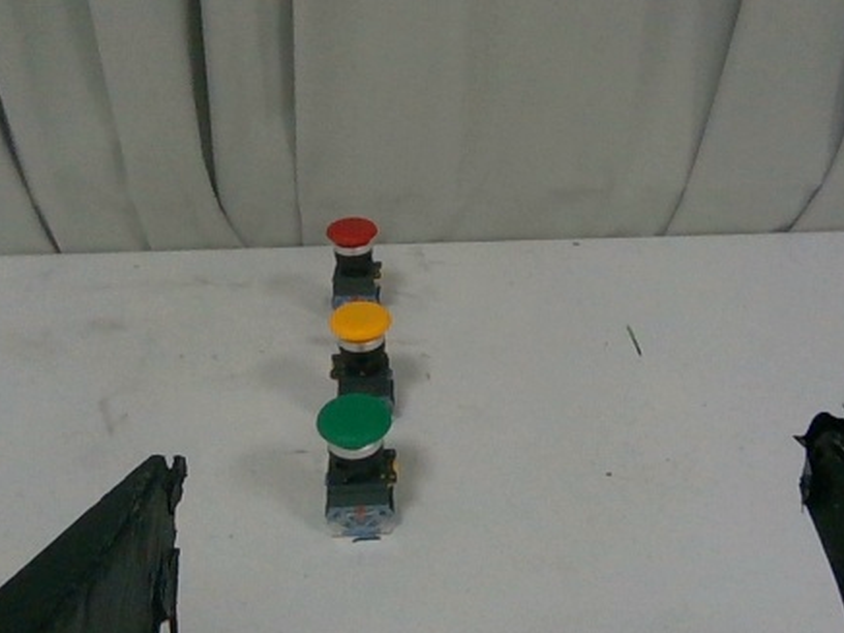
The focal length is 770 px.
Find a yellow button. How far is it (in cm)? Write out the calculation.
Location: (355, 324)
Endpoints: (330, 323), (390, 323)
Span in pixels = 390 - 330 = 60 px
Actual span ≈ 3.7 cm
Distance = focal length × actual span / span in pixels = 770 × 3.7 / 60 = 47.5 cm
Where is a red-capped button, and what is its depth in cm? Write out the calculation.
Location: (347, 233)
Endpoints: (328, 232), (376, 232)
Span in pixels = 376 - 328 = 48 px
Actual span ≈ 3.6 cm
Distance = focal length × actual span / span in pixels = 770 × 3.6 / 48 = 57.8 cm
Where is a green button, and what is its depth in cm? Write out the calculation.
Location: (355, 421)
Endpoints: (318, 422), (390, 422)
Span in pixels = 390 - 318 = 72 px
Actual span ≈ 3.7 cm
Distance = focal length × actual span / span in pixels = 770 × 3.7 / 72 = 39.6 cm
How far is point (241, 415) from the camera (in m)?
0.518
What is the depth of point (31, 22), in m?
0.588
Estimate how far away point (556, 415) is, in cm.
50.8
